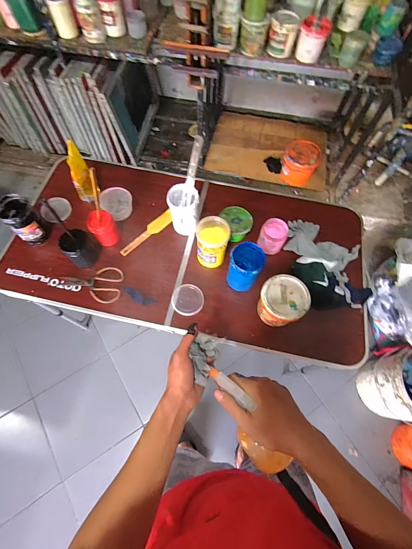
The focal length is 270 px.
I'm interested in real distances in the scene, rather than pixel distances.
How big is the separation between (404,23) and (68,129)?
1.82 metres

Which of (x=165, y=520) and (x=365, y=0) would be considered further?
(x=365, y=0)

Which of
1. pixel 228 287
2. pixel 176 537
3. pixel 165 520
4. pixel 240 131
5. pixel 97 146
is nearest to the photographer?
pixel 176 537

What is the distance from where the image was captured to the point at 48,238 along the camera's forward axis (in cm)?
92.3

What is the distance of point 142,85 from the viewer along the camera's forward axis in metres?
1.80

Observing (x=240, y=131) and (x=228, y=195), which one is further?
(x=240, y=131)

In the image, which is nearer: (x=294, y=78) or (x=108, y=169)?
(x=108, y=169)

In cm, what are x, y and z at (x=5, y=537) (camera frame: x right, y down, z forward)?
(-83.6, 109.8, 112.1)

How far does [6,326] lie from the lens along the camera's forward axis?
1.41 metres

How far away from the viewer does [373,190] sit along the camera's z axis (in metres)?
1.76

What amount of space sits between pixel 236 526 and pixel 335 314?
63.3 cm

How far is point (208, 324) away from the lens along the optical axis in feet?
2.68

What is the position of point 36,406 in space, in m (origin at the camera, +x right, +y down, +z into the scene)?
(-0.815, 0.635, 1.294)

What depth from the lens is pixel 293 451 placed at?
1.137 feet

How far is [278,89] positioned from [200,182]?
1412 mm

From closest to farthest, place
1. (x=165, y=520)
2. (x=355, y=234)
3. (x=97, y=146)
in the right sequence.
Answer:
1. (x=165, y=520)
2. (x=355, y=234)
3. (x=97, y=146)

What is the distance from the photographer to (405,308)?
1073 millimetres

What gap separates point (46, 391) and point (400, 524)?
146.3 centimetres

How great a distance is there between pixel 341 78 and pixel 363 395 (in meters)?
1.51

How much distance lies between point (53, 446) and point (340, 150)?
93.55 inches

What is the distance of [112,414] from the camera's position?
52.71 inches

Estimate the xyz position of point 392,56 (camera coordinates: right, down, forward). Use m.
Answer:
(0.796, -0.932, 1.146)

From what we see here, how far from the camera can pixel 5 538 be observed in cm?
112.0
